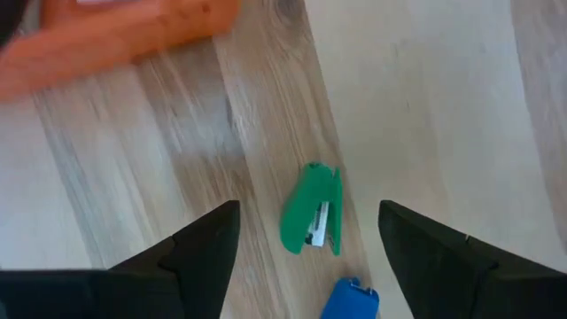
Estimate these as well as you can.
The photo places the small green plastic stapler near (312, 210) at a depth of 12 cm.
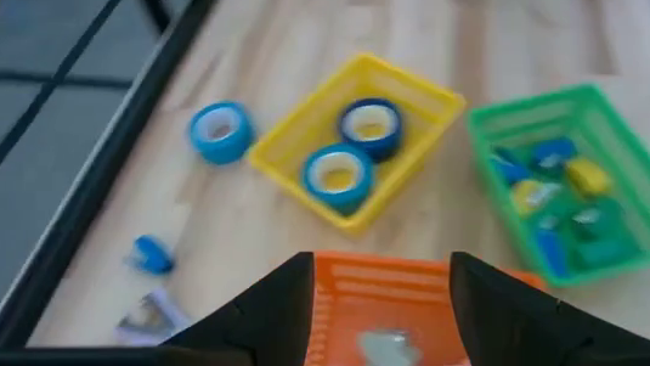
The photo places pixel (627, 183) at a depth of 29 cm.
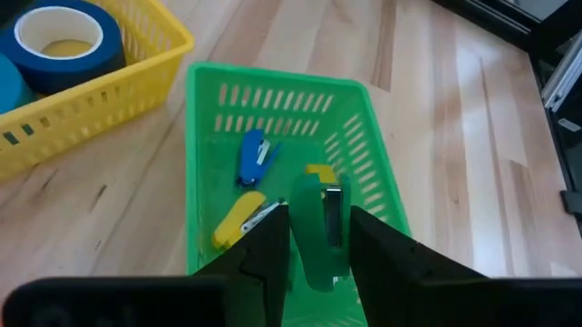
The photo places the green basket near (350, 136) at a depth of 20 cm.
